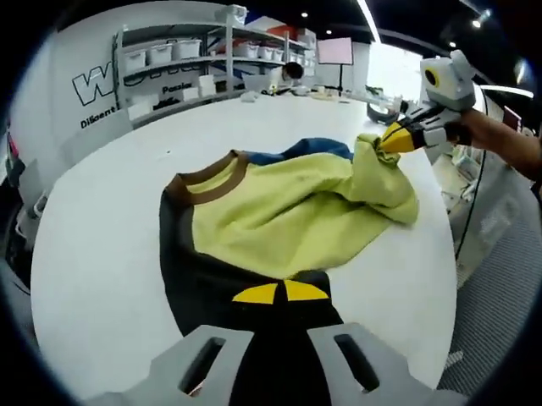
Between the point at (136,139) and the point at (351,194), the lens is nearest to the point at (351,194).
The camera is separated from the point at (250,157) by 0.293 metres.
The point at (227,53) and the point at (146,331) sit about 2.817 metres from each other.
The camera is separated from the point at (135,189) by 0.255 metres.
